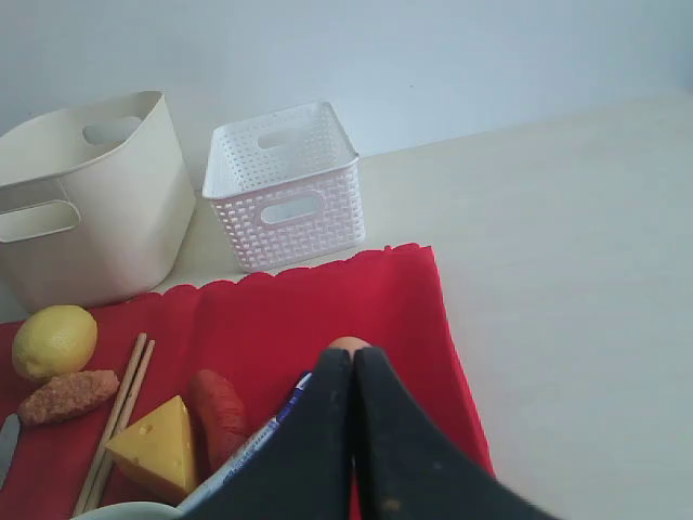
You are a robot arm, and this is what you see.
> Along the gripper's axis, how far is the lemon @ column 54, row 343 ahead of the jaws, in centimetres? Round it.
26 centimetres
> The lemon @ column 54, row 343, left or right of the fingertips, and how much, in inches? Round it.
left: 9 inches
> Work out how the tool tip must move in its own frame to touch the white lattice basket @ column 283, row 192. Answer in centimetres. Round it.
left: 5 centimetres; down: 5 centimetres; forward: 35 centimetres
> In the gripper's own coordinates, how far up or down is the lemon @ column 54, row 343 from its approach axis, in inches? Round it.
down: 6 inches
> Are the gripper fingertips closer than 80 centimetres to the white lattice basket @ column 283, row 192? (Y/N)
Y
